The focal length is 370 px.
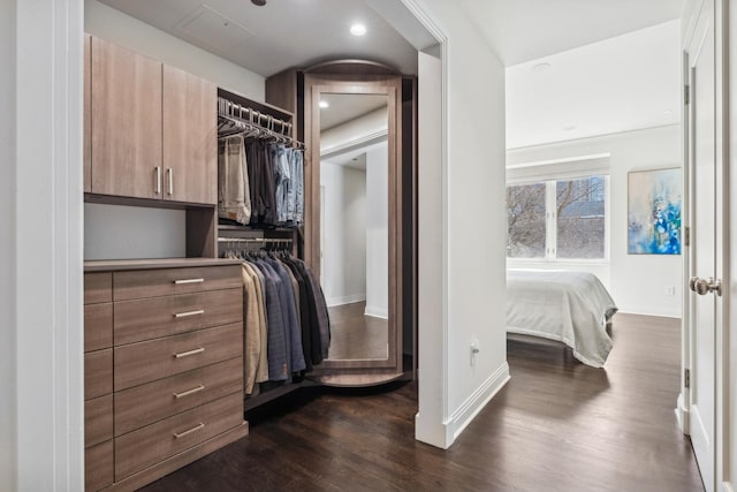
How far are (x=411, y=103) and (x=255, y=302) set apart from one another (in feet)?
6.17

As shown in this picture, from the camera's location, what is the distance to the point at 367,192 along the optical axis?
286 cm

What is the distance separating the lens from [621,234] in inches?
216

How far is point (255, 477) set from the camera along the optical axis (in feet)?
5.47

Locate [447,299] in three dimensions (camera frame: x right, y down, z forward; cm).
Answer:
(41, 27, 192)

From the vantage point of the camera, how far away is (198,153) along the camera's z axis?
2115 millimetres

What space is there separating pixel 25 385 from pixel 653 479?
2.21 m

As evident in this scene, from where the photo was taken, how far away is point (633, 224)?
534 cm

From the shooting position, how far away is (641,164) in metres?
5.30

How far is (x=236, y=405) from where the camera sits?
6.59 feet

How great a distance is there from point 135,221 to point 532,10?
2.61 meters

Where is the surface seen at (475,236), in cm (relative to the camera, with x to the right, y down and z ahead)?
(66, -6, 231)

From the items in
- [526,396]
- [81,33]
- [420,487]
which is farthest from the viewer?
[526,396]

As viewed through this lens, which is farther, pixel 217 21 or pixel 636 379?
pixel 636 379

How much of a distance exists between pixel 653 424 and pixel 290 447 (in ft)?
6.61

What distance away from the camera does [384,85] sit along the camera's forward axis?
273 cm

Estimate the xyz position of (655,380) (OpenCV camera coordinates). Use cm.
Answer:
(213, 100, 278)

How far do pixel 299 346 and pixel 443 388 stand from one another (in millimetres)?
898

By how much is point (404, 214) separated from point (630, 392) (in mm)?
1991

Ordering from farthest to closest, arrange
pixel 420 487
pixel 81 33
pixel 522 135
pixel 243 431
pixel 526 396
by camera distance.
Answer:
pixel 522 135 > pixel 526 396 > pixel 243 431 > pixel 420 487 > pixel 81 33

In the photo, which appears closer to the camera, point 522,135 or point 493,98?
point 493,98

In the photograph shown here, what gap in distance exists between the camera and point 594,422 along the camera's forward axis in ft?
7.06

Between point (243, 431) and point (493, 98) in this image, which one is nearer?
point (243, 431)
